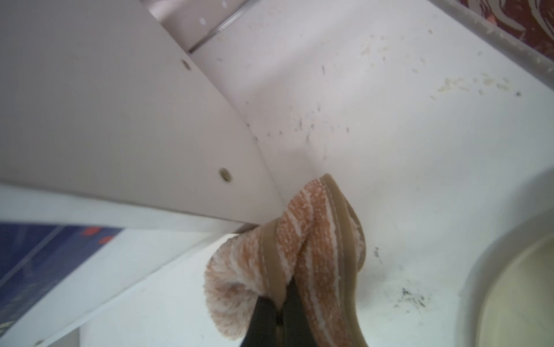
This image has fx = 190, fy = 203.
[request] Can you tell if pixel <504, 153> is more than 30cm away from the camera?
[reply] no
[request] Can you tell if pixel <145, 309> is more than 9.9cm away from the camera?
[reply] yes
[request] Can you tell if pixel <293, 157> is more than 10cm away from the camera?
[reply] yes
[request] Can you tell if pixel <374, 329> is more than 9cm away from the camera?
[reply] yes
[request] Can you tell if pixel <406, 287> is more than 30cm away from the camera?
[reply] no
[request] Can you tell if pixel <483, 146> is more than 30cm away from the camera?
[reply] no
